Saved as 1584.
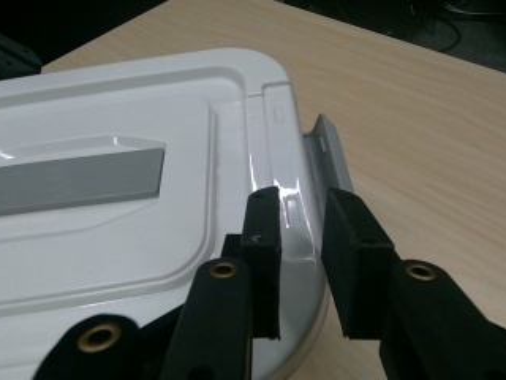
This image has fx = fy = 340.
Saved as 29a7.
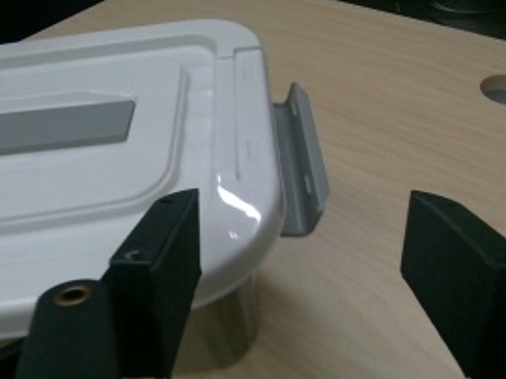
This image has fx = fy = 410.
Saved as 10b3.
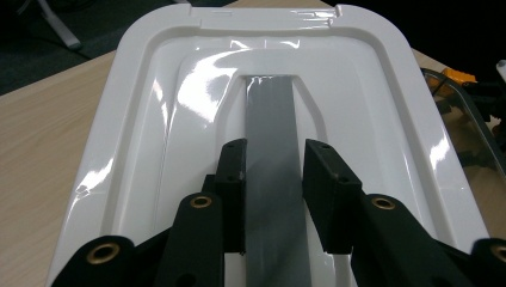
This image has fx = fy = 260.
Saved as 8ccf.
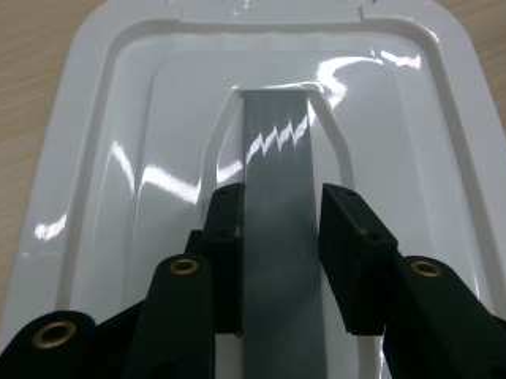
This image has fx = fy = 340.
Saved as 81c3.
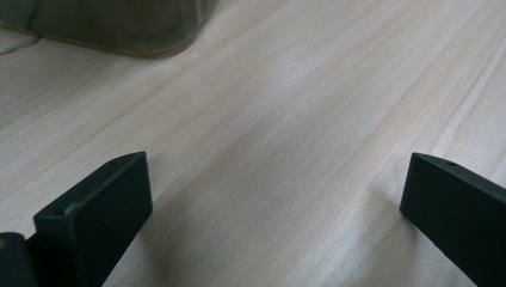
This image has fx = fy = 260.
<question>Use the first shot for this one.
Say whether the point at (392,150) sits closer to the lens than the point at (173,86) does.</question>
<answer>No</answer>
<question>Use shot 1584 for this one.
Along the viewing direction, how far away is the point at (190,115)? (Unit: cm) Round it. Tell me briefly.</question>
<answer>It's 22 centimeters away.</answer>
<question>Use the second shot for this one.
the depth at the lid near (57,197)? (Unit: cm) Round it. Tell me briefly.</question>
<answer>Roughly 16 centimeters from the viewpoint.</answer>
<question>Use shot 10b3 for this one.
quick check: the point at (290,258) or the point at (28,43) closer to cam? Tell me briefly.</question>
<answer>Closer: the point at (290,258)</answer>
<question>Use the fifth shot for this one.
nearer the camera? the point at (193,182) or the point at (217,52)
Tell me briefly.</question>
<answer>The nearer one is the point at (193,182).</answer>
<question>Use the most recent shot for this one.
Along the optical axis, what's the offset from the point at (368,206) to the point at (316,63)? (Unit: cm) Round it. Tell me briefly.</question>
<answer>by 3 centimeters</answer>
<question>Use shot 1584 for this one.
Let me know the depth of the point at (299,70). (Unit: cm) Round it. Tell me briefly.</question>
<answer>About 38 centimeters from the camera.</answer>
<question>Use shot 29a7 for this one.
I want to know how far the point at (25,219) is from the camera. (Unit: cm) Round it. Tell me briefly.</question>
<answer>Maybe 15 centimeters.</answer>
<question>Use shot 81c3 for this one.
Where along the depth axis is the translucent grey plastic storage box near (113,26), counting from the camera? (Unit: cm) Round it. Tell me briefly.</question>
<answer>It's 12 centimeters away.</answer>
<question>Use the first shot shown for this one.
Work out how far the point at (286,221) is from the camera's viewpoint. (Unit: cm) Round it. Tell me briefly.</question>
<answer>14 centimeters.</answer>
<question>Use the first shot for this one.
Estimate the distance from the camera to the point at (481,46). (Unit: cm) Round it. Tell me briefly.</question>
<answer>About 139 centimeters from the camera.</answer>
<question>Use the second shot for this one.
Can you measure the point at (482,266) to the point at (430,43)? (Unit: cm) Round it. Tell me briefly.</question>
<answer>They're about 42 centimeters apart.</answer>
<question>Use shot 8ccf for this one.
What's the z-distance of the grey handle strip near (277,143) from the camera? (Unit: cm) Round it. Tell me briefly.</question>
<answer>Roughly 14 centimeters.</answer>
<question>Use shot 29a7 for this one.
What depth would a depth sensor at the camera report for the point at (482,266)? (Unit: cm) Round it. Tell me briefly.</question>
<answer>About 7 centimeters.</answer>
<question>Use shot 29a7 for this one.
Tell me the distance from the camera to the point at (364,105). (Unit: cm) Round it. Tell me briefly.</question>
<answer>Its depth is about 37 centimeters.</answer>
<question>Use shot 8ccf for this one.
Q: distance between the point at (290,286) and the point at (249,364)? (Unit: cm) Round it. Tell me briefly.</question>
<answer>Around 2 centimeters, point to point.</answer>
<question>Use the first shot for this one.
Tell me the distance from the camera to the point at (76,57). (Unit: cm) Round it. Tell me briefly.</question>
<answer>Its depth is about 47 centimeters.</answer>
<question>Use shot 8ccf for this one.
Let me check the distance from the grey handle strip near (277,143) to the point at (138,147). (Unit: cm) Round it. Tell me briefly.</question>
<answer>I'd say 6 centimeters.</answer>
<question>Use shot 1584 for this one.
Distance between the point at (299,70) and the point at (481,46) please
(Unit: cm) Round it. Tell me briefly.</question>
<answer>Somewhere around 143 centimeters.</answer>
